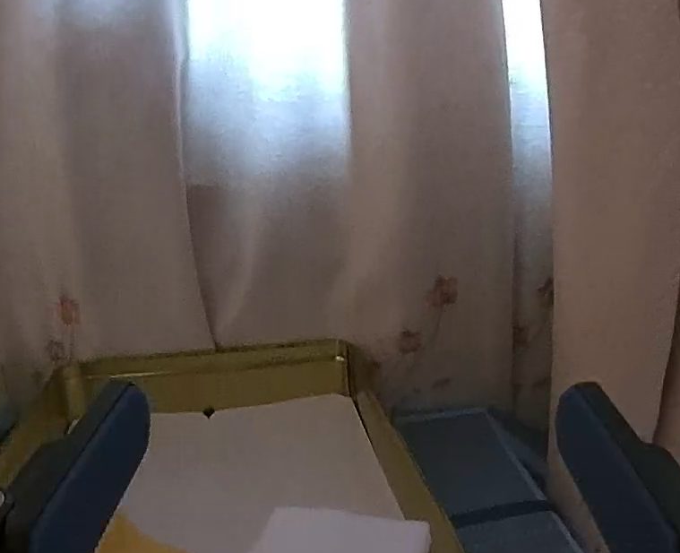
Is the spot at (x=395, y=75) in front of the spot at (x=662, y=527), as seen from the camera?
No.
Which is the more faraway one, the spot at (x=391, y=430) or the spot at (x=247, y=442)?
The spot at (x=247, y=442).
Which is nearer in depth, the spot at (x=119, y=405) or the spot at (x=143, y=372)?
The spot at (x=119, y=405).
